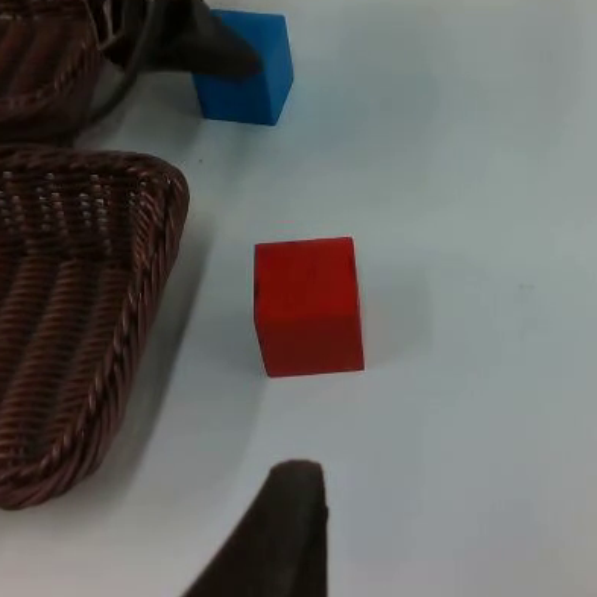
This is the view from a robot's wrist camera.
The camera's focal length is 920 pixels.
farther object (the blue cube at (254, 99) | the red cube at (304, 281))	blue cube
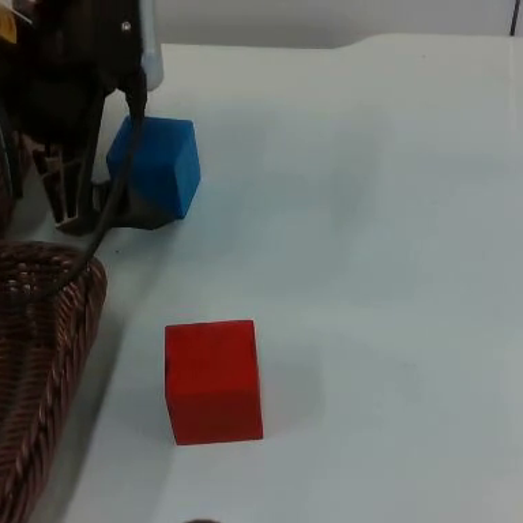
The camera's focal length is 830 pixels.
farther object (the blue cube at (165, 176) | the red cube at (211, 357))	blue cube
